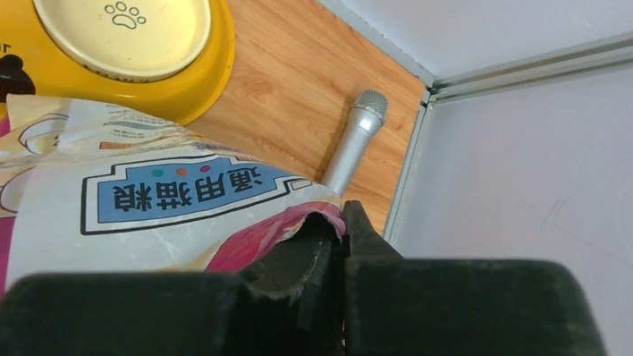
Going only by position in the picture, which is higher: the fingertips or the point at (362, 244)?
The fingertips
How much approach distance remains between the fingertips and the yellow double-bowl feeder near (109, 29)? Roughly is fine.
Approx. 21 centimetres
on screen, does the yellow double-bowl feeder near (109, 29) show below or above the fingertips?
Above
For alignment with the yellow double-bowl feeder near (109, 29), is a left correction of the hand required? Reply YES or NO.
YES
